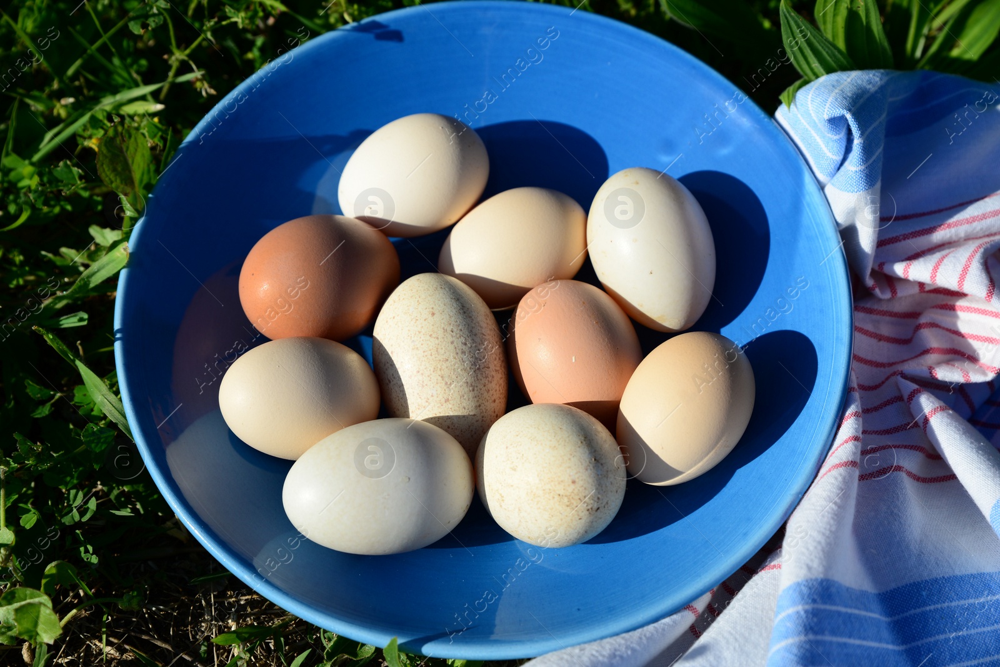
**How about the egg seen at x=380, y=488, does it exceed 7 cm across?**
No

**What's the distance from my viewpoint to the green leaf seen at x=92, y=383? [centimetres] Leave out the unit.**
36.7

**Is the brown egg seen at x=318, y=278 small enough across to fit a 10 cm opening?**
Yes

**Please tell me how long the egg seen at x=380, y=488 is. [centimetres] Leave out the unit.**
5.8

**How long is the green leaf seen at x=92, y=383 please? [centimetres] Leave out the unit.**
5.2

